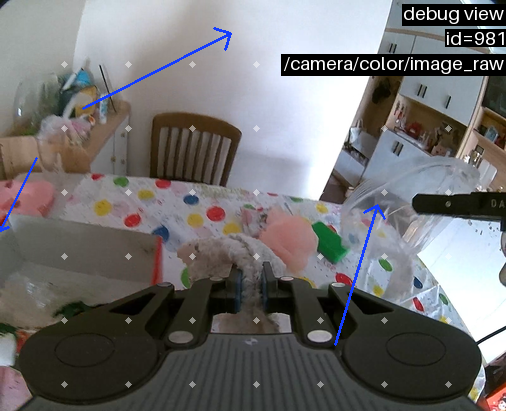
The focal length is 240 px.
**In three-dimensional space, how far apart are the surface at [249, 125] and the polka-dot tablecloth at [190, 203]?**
about 82.3 centimetres

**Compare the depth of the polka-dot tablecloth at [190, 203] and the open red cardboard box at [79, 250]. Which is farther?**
the polka-dot tablecloth

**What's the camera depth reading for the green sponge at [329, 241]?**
about 52.7 centimetres

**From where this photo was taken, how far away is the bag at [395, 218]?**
about 20.6 centimetres

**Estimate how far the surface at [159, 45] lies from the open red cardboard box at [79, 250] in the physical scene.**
about 102.1 centimetres

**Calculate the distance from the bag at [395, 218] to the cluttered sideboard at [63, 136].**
about 74.8 centimetres

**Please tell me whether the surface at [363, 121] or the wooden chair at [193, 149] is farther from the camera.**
the surface at [363, 121]

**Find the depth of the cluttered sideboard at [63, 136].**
about 47.9 centimetres

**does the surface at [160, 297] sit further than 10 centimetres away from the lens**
no

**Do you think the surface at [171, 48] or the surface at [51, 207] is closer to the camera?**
the surface at [51, 207]

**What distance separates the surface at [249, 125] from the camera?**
about 123.1 centimetres

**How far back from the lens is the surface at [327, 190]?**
about 272.3 centimetres

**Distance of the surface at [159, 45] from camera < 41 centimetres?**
no

